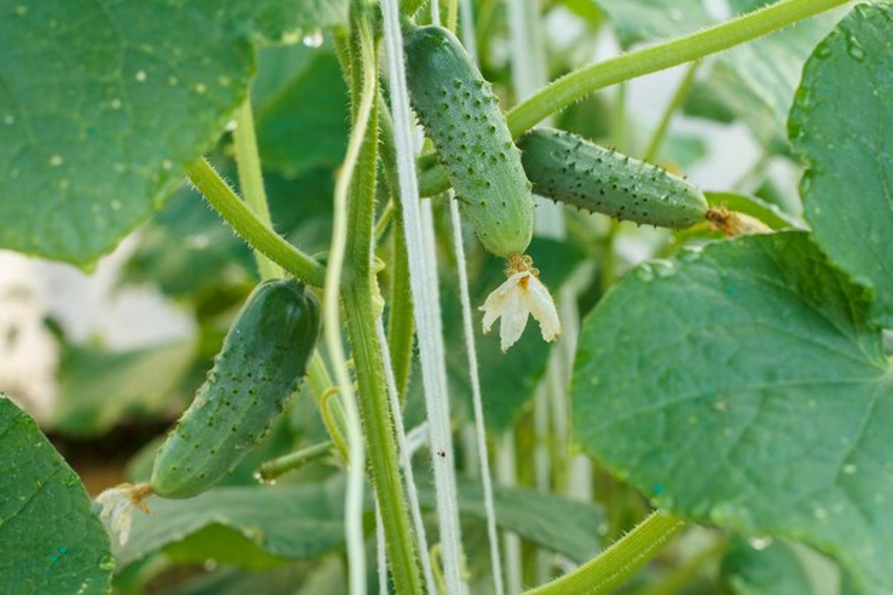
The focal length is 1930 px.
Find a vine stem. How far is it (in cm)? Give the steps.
Pixel: (253, 180)
Edges: (246, 99), (270, 277)
Size in pixels = √((270 − 246)² + (277 − 99)²) = 180 px
Physical size ≈ 7.4 cm
Depth = focal length × physical size ÷ size in pixels = 1930 × 7.4 ÷ 180 = 79.3 cm
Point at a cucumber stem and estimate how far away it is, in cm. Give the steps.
Pixel: (251, 224)
Edges: (187, 166), (321, 286)
Size in pixels = √((321 − 187)² + (286 − 166)²) = 180 px
Physical size ≈ 6.4 cm
Depth = focal length × physical size ÷ size in pixels = 1930 × 6.4 ÷ 180 = 68.6 cm
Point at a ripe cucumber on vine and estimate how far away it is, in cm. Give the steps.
Pixel: (481, 171)
Edges: (427, 26), (547, 340)
Size in pixels = √((547 − 427)² + (340 − 26)²) = 336 px
Physical size ≈ 11.5 cm
Depth = focal length × physical size ÷ size in pixels = 1930 × 11.5 ÷ 336 = 66.1 cm
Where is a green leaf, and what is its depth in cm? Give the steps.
Pixel: (241, 525)
Edges: (130, 537), (341, 517)
Size in pixels = √((341 − 130)² + (537 − 517)²) = 212 px
Physical size ≈ 11.0 cm
Depth = focal length × physical size ÷ size in pixels = 1930 × 11.0 ÷ 212 = 100.1 cm
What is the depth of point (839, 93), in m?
0.696
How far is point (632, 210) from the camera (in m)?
0.717
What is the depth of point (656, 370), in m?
0.651
